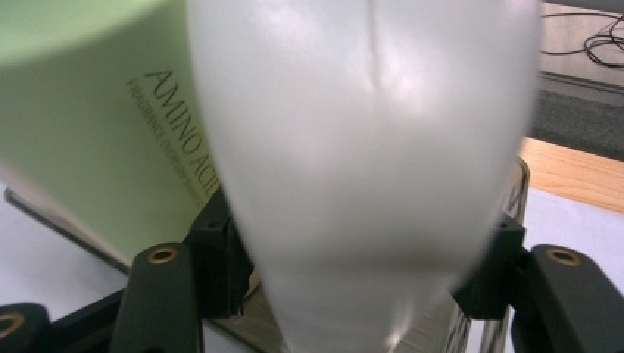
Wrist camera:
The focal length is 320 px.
Operator: I'd like to know which is nearer the camera: pixel (28,247) or the green bottle at (94,111).
Robot: The green bottle at (94,111)
Operator: I'd like to know which is nearer the camera: pixel (146,272) or pixel (271,330).
Robot: Pixel (146,272)
Operator: I'd like to know which is nearer the camera: pixel (178,180) or pixel (596,66).
Robot: Pixel (178,180)
Operator: what's the real distance pixel (271,330) to the green bottle at (94,111)
A rough figure will do.
Robot: About 17 centimetres
Operator: Measure pixel (28,247) to pixel (178,180), straight line. A rough figure will do.
Robot: About 22 centimetres
Operator: What depth does the camera see pixel (156,138) at? A rough figure will do.
Robot: About 10 centimetres
